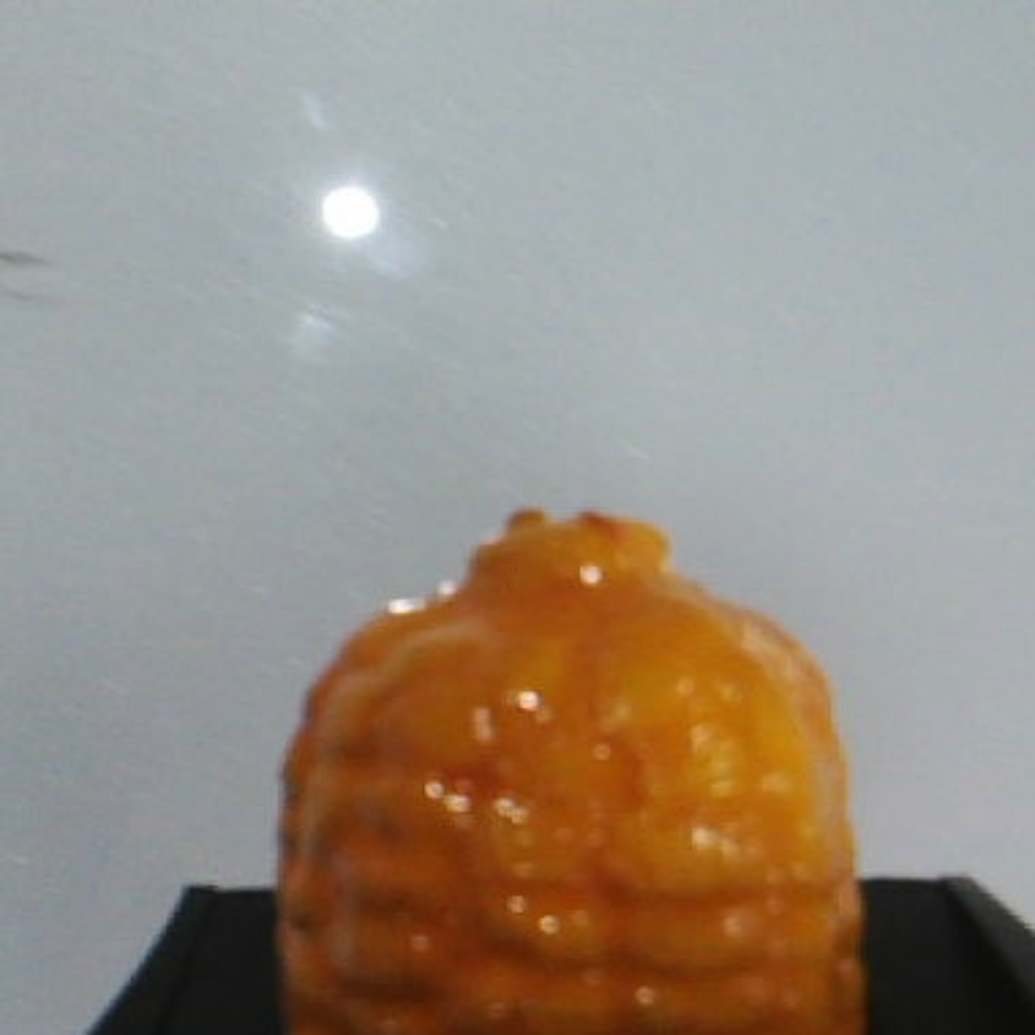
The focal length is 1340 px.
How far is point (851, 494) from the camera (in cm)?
24.5
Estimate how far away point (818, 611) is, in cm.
24.1
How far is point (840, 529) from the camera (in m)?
0.24
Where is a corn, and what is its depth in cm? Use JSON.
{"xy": [570, 919], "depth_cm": 8.3}
